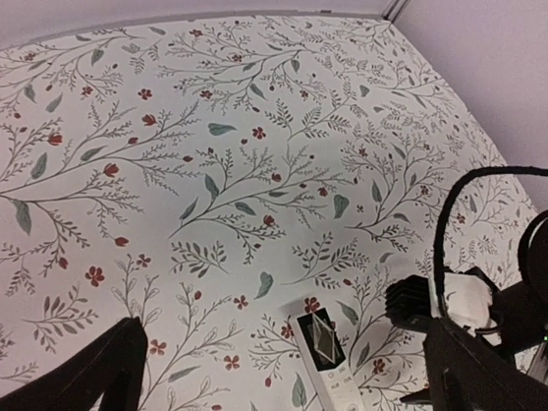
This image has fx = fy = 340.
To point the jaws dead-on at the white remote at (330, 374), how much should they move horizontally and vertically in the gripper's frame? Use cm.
right 3.8 centimetres, down 17.0 centimetres
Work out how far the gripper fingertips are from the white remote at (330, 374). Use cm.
around 19.5 centimetres
